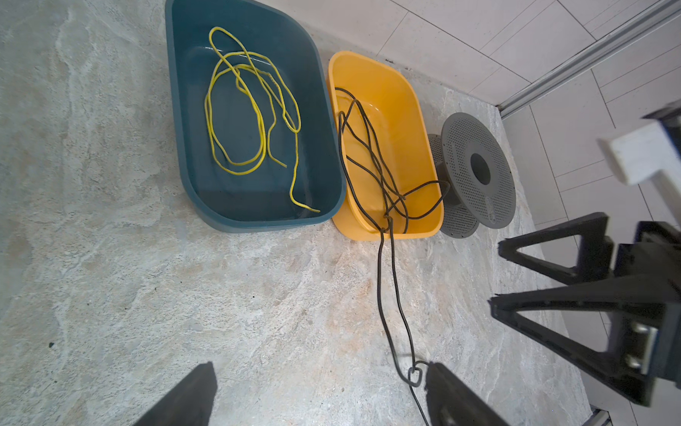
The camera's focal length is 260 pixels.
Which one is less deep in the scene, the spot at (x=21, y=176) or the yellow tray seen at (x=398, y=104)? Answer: The spot at (x=21, y=176) is closer to the camera.
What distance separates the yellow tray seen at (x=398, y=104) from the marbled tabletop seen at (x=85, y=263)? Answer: They're about 0.450 m apart.
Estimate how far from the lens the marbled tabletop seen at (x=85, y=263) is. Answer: Somewhere near 0.196 m.
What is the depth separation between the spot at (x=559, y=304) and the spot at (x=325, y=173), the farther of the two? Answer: Looks like 0.146 m.
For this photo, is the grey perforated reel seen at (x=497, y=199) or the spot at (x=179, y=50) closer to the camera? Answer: Looks like the spot at (x=179, y=50).
